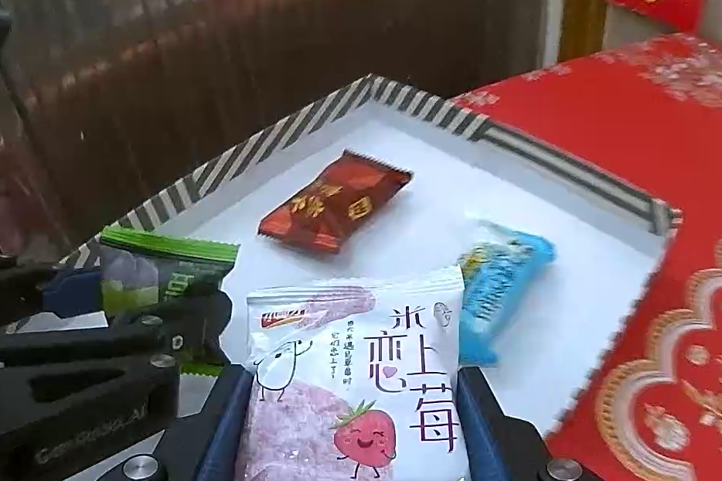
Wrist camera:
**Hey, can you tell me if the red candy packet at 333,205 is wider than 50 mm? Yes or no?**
No.

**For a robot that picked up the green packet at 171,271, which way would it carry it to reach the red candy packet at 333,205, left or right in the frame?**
Right.

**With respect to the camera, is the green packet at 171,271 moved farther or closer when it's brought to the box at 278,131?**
Farther.

